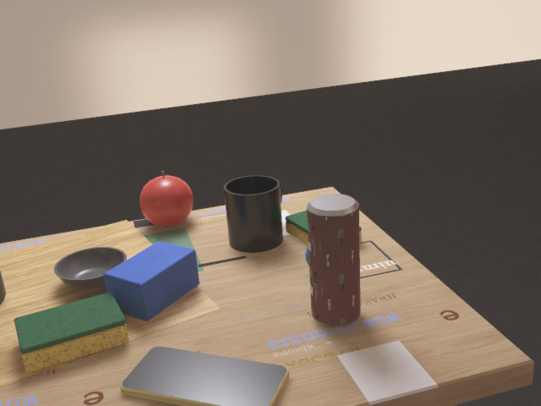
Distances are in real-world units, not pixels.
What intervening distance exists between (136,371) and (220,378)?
84mm

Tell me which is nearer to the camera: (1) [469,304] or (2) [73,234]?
(2) [73,234]

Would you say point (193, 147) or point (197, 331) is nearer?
point (197, 331)

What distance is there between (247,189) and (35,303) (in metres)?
0.31

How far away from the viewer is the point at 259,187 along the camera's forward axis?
909 millimetres

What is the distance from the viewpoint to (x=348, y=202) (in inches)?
25.93

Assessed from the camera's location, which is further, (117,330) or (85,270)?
(85,270)

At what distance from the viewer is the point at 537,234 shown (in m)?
2.74

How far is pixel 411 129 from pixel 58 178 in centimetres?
222.1

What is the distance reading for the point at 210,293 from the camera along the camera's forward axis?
30.51 inches

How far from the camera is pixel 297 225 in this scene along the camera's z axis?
88.7cm

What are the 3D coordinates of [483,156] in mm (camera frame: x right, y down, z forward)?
(1196, -259, 3686)

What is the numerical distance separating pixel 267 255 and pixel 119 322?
243mm

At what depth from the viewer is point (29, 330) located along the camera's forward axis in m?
0.67

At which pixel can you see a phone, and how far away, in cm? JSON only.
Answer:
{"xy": [204, 379], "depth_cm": 61.2}

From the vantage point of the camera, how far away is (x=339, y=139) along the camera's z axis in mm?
4175

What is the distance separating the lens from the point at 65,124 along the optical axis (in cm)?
496.8

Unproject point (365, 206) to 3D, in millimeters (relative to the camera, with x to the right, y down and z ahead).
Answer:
(455, 18, 3131)

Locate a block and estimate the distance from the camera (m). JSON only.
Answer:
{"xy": [153, 279], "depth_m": 0.722}
